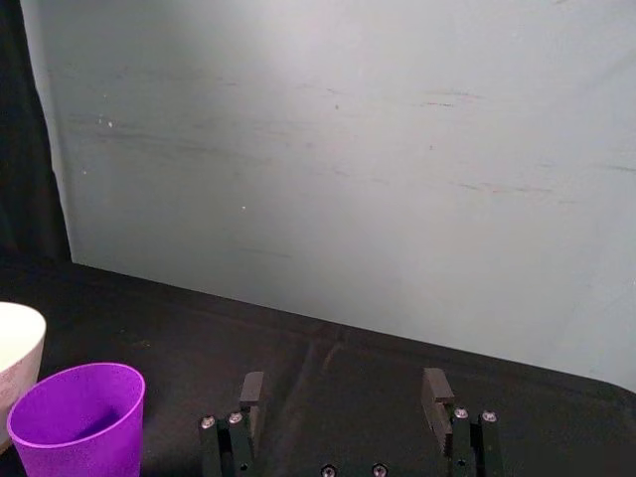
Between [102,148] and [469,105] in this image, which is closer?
[469,105]

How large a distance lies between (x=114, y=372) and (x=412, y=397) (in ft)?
0.84

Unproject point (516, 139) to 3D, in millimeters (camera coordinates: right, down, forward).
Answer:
(315, -157, 615)

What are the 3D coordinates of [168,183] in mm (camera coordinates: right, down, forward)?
(-315, -118, 826)

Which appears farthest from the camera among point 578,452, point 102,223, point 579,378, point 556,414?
point 102,223

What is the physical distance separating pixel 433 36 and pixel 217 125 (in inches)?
16.42

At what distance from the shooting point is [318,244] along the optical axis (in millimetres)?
765

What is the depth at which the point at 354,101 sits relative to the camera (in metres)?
0.67

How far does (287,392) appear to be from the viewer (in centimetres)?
35.5

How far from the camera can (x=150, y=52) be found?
29.81 inches

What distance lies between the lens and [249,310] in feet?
1.57

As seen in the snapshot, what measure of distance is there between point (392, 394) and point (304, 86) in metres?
0.53

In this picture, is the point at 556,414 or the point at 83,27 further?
the point at 83,27

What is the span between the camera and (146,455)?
0.932 feet

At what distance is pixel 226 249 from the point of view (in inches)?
32.72

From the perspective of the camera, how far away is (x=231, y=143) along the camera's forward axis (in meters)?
0.76

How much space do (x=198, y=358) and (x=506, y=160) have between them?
0.55 metres

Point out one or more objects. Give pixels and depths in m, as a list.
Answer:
- cup (79, 416): 0.233 m
